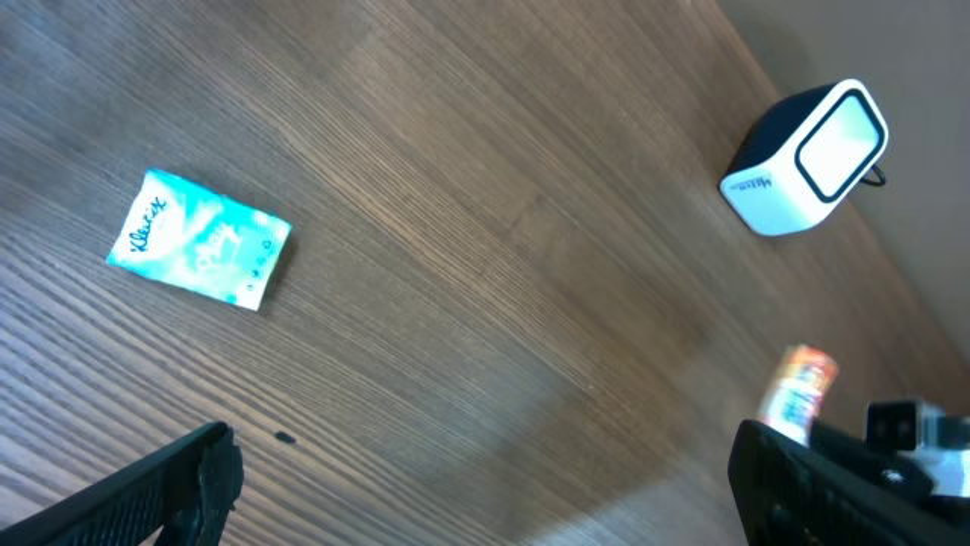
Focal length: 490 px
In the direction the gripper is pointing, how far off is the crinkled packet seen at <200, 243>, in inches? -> approximately 6.4in
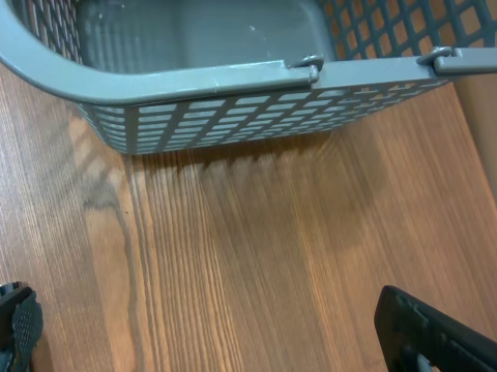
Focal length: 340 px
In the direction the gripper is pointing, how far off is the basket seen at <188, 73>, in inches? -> approximately 4.3in
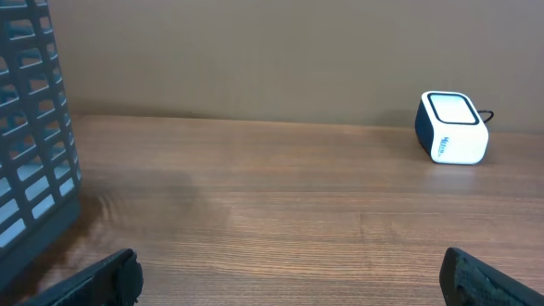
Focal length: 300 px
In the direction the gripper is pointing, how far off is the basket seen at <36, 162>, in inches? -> approximately 7.1in
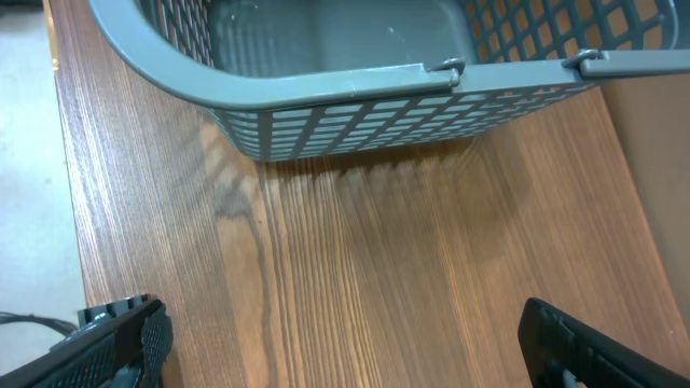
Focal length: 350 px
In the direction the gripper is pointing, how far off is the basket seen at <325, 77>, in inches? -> approximately 4.3in
